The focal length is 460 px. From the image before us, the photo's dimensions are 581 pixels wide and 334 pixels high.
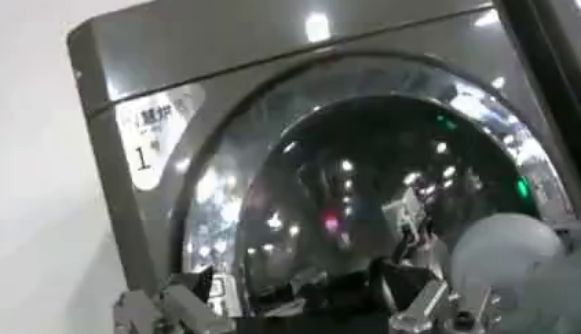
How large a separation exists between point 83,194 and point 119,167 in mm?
650

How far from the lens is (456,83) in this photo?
2.028 feet

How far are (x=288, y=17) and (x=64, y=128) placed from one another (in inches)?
30.58

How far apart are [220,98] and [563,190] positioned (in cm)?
46.5

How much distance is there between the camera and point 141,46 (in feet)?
1.81

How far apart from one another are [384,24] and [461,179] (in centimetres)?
24.1

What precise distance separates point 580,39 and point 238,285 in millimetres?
615

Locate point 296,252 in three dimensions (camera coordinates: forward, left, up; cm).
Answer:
(58.8, -0.8, -11.0)

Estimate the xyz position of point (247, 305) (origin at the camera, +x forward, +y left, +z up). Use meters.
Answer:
(0.540, 0.052, -0.166)

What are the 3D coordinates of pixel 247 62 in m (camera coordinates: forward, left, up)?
(0.569, 0.055, 0.131)

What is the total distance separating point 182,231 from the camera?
52.4 cm

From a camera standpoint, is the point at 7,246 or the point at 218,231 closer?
the point at 218,231

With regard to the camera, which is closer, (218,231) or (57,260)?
(218,231)

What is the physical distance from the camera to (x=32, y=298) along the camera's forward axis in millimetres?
1021

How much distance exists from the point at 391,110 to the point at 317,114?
0.10m

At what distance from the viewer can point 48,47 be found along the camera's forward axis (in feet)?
3.82

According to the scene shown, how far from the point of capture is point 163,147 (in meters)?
0.53

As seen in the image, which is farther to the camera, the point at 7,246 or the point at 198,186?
the point at 7,246

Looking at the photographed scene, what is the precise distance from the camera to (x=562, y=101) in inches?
27.92

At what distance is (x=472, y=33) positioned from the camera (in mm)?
640

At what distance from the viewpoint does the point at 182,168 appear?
533mm
